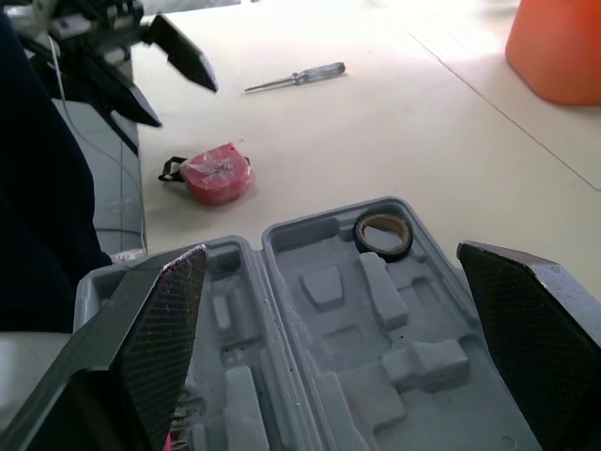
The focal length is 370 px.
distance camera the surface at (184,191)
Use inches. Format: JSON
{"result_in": 13.2}
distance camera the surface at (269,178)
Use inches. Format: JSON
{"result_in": 13.4}
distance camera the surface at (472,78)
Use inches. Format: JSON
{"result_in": 17.8}
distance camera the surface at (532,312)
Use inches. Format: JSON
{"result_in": 2.7}
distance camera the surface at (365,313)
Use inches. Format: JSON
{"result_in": 9.6}
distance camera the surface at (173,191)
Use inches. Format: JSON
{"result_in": 13.2}
